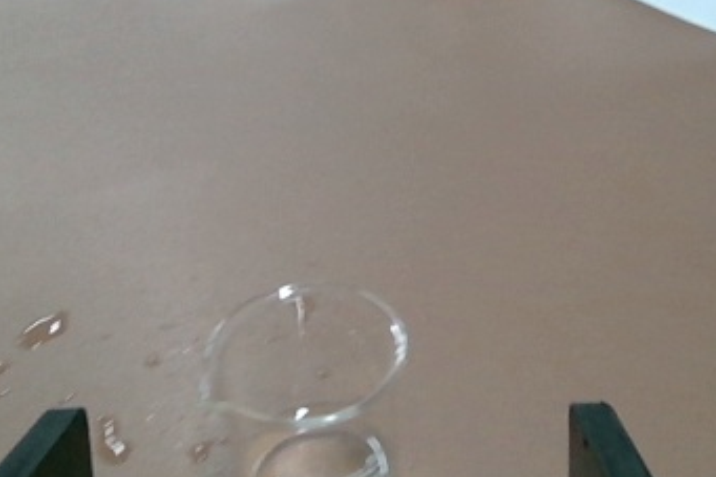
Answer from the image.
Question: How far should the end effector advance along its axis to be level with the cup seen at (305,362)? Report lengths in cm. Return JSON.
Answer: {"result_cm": 11.4}

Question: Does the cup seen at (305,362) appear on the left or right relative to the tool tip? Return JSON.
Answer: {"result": "left"}

